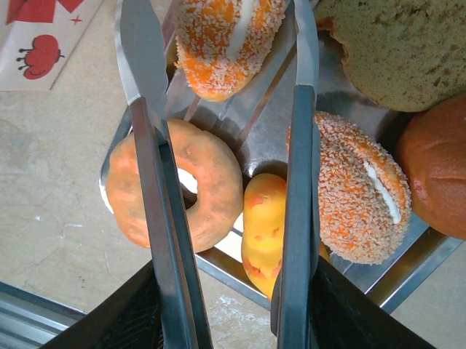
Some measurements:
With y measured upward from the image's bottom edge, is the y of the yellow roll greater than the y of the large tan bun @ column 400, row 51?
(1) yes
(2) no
(2) no
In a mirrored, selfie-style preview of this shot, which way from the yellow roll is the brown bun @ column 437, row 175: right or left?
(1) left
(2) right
(1) left
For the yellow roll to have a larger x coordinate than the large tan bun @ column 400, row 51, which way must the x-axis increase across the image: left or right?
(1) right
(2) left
(2) left
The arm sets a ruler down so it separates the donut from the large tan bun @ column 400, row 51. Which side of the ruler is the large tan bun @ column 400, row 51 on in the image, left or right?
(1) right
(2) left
(1) right
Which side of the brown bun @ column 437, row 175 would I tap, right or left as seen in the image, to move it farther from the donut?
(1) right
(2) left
(2) left
